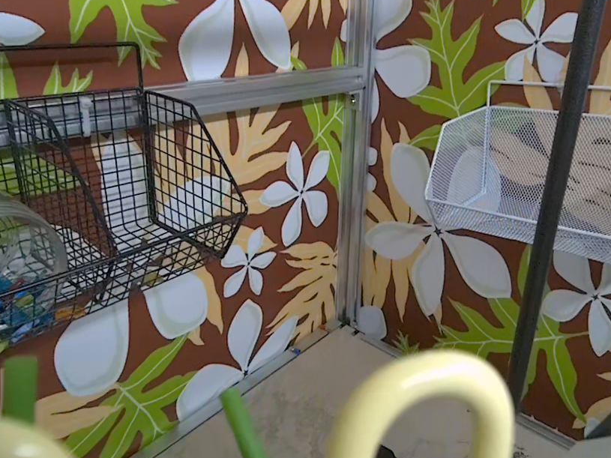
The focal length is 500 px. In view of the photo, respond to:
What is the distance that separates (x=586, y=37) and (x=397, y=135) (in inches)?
17.16

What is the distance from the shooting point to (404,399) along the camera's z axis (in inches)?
2.45

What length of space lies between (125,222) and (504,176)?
464mm

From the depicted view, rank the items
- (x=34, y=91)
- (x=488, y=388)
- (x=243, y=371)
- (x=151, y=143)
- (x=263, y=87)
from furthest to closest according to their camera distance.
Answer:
1. (x=243, y=371)
2. (x=263, y=87)
3. (x=151, y=143)
4. (x=34, y=91)
5. (x=488, y=388)

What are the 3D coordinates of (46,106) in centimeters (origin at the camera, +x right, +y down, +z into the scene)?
(-20.7, -9.4, 43.6)

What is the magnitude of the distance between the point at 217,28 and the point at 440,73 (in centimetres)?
29.9

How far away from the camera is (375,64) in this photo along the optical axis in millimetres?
745

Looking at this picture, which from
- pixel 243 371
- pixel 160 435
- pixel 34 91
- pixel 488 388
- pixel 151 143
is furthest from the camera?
pixel 243 371

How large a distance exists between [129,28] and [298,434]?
0.473 metres

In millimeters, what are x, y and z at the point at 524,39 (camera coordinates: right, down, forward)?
(265, -214, 579)

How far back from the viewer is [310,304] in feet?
2.768

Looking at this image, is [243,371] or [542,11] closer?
[542,11]

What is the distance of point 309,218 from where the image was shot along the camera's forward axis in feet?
2.564

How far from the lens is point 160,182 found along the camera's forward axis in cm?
57.0

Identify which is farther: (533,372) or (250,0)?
(533,372)

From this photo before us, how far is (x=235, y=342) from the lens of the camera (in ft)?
2.406

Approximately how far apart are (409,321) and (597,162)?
39.7cm

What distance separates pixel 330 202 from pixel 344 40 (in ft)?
0.764

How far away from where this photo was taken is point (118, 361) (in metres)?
0.598

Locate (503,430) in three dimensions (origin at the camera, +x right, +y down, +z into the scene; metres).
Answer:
(0.027, 0.026, 0.066)

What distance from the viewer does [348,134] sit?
0.782 meters

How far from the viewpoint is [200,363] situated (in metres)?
0.696

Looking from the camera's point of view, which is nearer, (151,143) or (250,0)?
(151,143)
